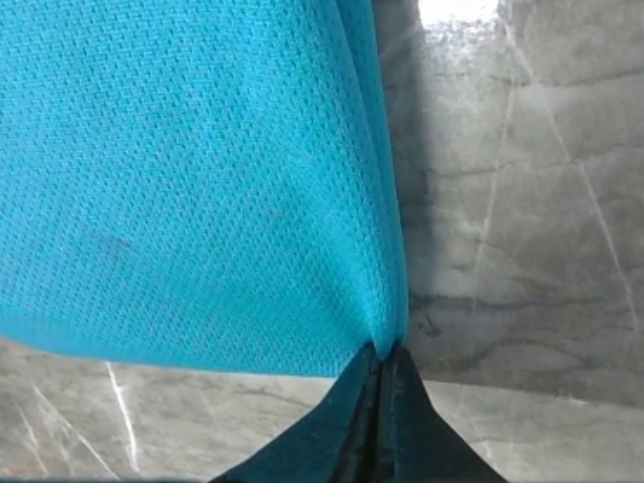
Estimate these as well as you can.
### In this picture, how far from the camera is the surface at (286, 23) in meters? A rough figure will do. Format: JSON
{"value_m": 0.10}

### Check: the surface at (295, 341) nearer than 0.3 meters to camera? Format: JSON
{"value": true}

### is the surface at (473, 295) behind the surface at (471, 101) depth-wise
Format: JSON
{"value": true}

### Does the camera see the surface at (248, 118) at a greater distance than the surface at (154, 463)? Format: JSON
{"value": false}

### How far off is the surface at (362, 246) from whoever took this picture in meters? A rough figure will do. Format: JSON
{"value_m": 0.12}

